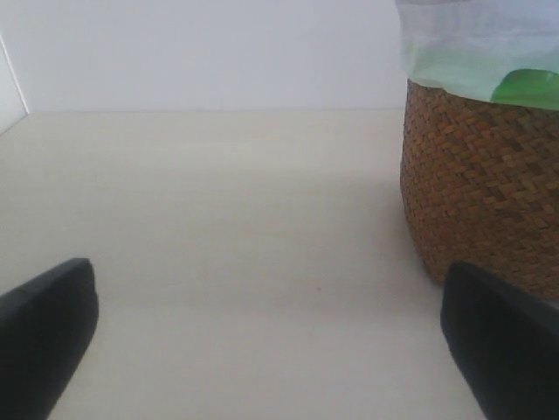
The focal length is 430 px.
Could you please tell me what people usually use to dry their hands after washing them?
A towel
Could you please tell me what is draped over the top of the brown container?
A pale, whitish and green plastic sheet or liner is draped over the top of the brown container.
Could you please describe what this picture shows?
A brown woven basket with a pale plastic liner stands at the right of a mostly empty, light-coloured surface, with two dark gripper fingers at the lower corners.
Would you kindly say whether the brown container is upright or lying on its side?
Standing upright
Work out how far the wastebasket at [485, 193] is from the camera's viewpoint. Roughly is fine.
283 millimeters.
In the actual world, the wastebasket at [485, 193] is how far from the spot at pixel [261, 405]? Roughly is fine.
200 millimeters.
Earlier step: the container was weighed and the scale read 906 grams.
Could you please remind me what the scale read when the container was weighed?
The scale read 906 grams.
